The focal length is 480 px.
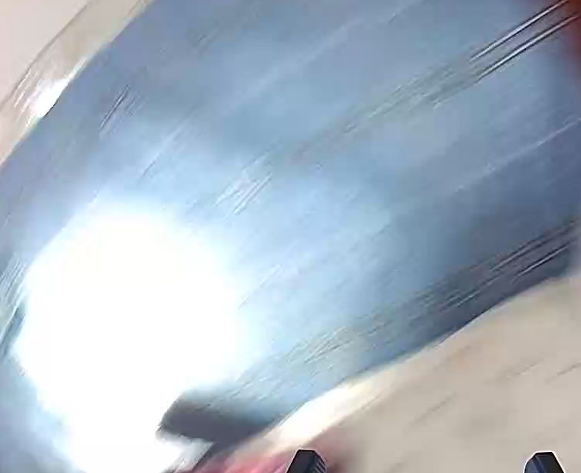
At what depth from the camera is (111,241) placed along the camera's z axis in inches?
17.02

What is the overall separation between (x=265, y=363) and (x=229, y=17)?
0.984 feet

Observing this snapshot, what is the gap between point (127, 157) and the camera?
1.338 feet

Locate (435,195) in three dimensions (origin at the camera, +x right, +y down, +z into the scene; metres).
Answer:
(0.108, -0.033, 0.351)

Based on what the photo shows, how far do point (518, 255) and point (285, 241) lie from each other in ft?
0.612

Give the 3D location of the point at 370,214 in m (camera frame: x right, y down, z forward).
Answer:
(0.062, -0.018, 0.367)

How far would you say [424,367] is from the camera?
34.9 cm

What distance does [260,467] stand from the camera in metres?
0.367

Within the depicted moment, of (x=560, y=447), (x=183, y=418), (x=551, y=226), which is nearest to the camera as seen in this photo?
(x=560, y=447)

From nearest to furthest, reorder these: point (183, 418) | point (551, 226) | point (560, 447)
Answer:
point (560, 447)
point (551, 226)
point (183, 418)

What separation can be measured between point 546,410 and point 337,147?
0.237 m

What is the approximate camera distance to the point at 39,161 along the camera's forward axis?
435 mm

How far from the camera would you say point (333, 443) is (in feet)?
1.119

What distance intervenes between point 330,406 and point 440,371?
4.31 inches

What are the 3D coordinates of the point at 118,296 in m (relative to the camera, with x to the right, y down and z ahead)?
(-0.170, 0.050, 0.445)

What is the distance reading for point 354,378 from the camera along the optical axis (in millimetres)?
408

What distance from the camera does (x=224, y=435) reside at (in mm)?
468

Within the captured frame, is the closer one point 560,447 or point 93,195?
point 560,447

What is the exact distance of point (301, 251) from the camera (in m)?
0.389

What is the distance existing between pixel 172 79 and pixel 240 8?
0.260 ft

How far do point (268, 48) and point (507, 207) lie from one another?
22.1 centimetres

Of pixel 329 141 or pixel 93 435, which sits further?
pixel 93 435
